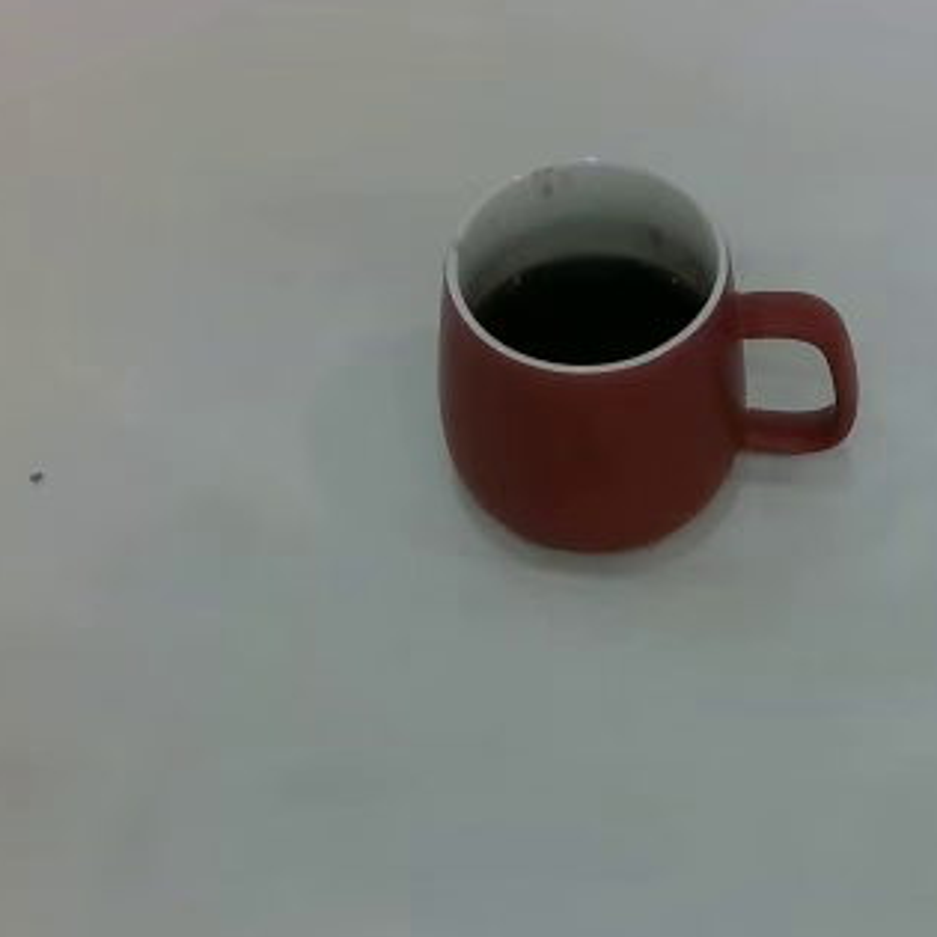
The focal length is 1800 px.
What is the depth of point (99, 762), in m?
0.535
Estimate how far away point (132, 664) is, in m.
0.551
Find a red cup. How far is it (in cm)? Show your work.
Location: (578, 444)
Endpoints: (530, 173), (707, 503)
Size in pixels = √((707 - 530)² + (503 - 173)²) = 374 px
Actual size ≈ 11.1 cm
Depth = focal length × actual size / size in pixels = 1800 × 11.1 / 374 = 53.4 cm
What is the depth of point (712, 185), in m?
0.643
